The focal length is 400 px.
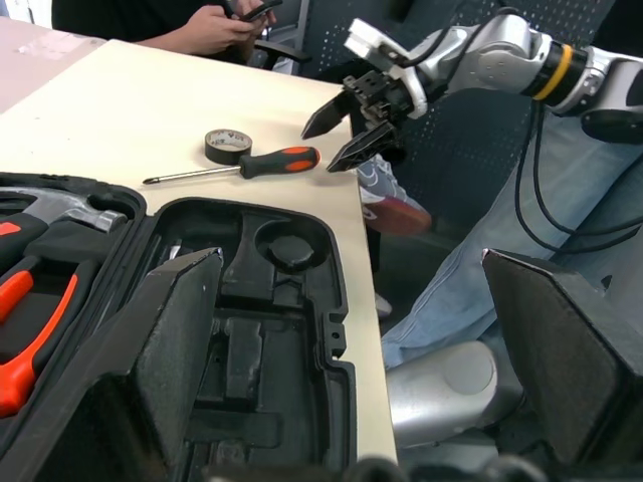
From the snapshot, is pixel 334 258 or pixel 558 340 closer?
pixel 558 340

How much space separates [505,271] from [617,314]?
0.028 meters

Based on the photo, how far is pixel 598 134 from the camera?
1.244 feet

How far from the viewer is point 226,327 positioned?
0.787 feet

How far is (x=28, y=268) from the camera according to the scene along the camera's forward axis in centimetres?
24.1

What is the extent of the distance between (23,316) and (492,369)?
1.282ft

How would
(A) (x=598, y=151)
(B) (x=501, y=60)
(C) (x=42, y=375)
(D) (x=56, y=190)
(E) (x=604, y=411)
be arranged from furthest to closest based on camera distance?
(A) (x=598, y=151) → (B) (x=501, y=60) → (D) (x=56, y=190) → (C) (x=42, y=375) → (E) (x=604, y=411)

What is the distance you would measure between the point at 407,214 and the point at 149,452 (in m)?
0.938

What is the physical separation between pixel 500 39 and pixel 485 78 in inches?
1.47

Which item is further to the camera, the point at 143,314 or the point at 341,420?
the point at 341,420

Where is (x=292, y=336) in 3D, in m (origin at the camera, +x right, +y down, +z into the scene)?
(-0.018, 0.063, 0.260)

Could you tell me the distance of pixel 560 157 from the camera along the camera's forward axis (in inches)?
26.26

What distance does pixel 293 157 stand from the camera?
42.4 cm

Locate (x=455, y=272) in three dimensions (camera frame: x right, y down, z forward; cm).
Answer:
(32.1, 7.5, 93.9)

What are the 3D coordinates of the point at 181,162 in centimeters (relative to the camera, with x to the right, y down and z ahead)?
(-13.7, -7.8, 39.1)

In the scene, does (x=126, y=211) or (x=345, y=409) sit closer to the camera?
(x=345, y=409)

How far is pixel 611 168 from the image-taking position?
0.633 meters

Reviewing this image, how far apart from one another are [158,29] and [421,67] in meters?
0.731

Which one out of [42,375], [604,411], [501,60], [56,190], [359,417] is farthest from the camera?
[501,60]

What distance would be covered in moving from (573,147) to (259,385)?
66.5 centimetres

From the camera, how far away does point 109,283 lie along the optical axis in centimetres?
24.2

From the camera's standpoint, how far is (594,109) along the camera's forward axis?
37.1 cm

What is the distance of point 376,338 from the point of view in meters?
0.282
